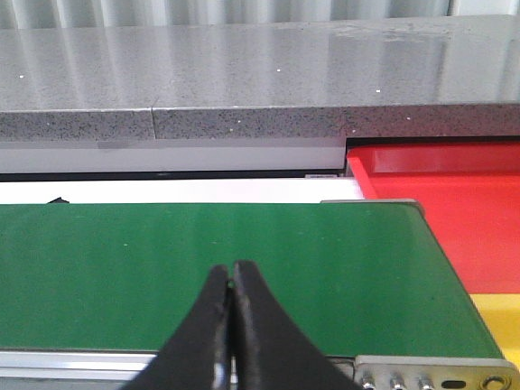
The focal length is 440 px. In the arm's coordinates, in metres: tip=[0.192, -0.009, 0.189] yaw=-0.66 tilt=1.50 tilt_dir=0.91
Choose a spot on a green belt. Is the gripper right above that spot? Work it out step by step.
Green belt: at (168, 273)
Where the gripper would land: below the picture
Offset right in the picture ≈ -0.047 m
Offset up in the picture ≈ 0.145 m
Picture right, in the arm's axes = (cos(yaw), sin(yaw)) = (cos(-0.66), sin(-0.66)) = (0.790, -0.613)
Picture up, in the arm's axes = (-sin(yaw), cos(yaw)) = (0.613, 0.790)
Move = offset right × picture right + offset up × picture up = -0.047 × (0.790, -0.613) + 0.145 × (0.613, 0.790) = (0.052, 0.143) m
Target = tip + move = (0.192, -0.009) + (0.052, 0.143) = (0.244, 0.134) m
Length of the move = √(0.052² + 0.143²) = 0.152 m
Lined up (within 0.02 m)? 0.152 ≥ 0.02, so no
